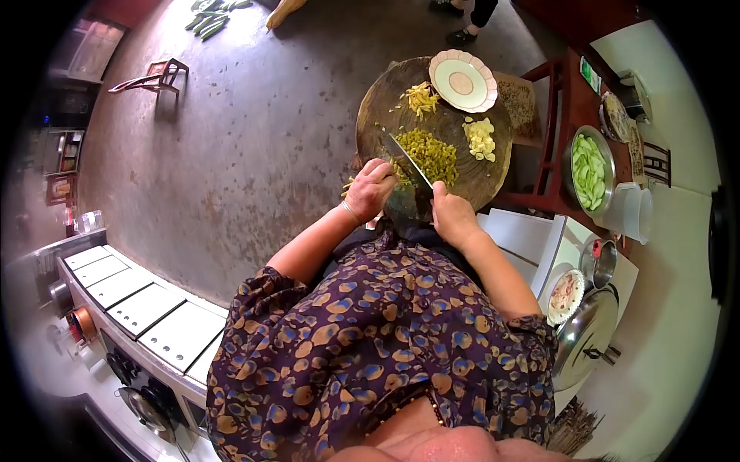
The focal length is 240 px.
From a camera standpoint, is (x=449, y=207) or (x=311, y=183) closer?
(x=449, y=207)

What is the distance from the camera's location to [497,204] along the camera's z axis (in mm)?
1167

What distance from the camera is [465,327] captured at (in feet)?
0.689

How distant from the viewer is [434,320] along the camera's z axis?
0.230 metres

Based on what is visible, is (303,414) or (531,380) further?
(531,380)

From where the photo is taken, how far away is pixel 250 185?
4.139 ft

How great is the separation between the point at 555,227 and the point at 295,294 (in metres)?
0.739

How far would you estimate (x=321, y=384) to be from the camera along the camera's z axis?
0.571 feet

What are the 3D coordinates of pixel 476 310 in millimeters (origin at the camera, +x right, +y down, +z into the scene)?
(114, 68, 220)

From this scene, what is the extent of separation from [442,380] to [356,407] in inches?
2.97

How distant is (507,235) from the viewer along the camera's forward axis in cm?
88.3

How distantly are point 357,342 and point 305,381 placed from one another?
59 millimetres

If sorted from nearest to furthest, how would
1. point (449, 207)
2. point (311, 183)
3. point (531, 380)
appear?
point (531, 380) → point (449, 207) → point (311, 183)

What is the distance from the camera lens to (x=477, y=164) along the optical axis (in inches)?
19.26

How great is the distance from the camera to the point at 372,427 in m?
0.145

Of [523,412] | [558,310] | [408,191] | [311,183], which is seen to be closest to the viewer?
[523,412]

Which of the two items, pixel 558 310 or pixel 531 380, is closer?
pixel 531 380

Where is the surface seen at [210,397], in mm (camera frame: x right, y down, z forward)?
(-156, 154, 162)

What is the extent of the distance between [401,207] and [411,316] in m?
0.313

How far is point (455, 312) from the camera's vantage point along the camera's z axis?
0.223 m

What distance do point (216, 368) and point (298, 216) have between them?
1.196m

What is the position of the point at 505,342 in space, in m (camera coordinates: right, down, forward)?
(0.145, 0.103, 0.202)

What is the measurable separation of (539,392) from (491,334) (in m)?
0.111
